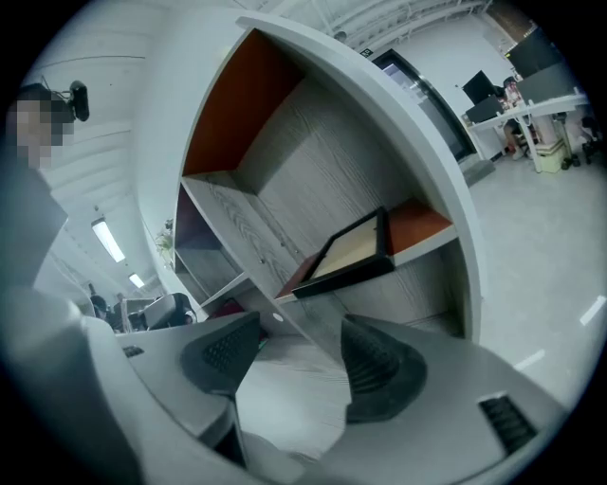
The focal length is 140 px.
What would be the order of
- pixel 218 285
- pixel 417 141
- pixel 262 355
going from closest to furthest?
pixel 417 141 < pixel 218 285 < pixel 262 355

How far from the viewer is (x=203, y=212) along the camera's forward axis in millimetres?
197

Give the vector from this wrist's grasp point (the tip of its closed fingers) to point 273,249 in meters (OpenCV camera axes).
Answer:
(-0.052, -0.038, 0.162)

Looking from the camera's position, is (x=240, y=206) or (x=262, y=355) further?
(x=262, y=355)

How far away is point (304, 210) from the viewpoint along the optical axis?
0.269 meters

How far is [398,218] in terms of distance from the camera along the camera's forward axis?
0.158 metres

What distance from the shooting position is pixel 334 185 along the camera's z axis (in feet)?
0.738

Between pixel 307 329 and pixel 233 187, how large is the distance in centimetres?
31.1

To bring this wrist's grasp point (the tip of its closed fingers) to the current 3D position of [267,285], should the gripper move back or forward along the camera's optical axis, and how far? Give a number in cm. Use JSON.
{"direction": "forward", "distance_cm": 11.6}

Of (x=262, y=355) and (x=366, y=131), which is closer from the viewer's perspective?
(x=366, y=131)

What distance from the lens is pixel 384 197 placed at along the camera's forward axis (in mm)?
200

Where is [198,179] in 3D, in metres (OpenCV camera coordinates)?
(-0.190, -0.113, 0.209)

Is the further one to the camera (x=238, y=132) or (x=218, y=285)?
(x=218, y=285)

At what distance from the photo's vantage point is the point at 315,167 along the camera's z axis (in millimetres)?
223

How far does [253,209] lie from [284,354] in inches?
20.92

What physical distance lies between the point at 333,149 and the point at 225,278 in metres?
0.490

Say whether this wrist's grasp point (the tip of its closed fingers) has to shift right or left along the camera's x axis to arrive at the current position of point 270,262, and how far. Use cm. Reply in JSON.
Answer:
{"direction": "left", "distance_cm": 5.3}

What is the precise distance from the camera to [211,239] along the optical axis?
44.9 cm

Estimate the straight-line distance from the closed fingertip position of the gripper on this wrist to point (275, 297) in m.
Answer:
0.123

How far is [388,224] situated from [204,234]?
0.517 meters

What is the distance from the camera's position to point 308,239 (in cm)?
29.4

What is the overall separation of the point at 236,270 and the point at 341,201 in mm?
435

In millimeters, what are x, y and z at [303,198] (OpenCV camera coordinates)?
(-1, -81, 258)

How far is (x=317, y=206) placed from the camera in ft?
0.835

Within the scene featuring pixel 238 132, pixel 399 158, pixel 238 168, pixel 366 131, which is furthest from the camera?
pixel 238 168

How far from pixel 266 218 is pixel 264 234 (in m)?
0.042

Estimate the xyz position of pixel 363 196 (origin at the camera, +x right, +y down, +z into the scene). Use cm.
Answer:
(9.5, -7.3, 21.4)
